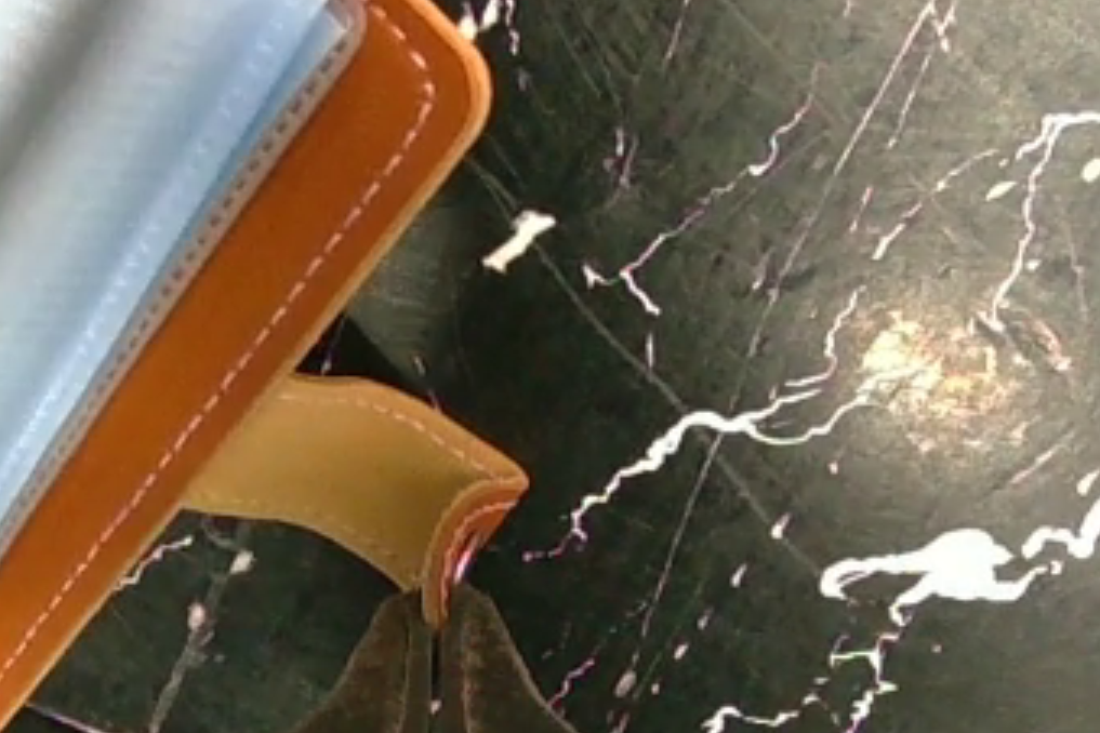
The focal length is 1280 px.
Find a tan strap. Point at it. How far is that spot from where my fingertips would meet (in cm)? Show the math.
Where the fingertips would meet: pixel (439, 630), depth ≈ 14.9 cm
Tan strap: pixel (355, 462), depth ≈ 14.6 cm
Forward = object depth - fingertip depth = 14.6 - 14.9 = -0.3 cm
Right of the fingertips ≈ -1.0 cm
Down from the fingertips ≈ -2.0 cm
Total distance = √(forward² + right² + down²) = √((-0.3)² + (-1.0)² + (-2.0)²) = 2.3 cm
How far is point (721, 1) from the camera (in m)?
0.12
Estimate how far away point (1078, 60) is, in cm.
12.1
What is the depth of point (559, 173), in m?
0.13
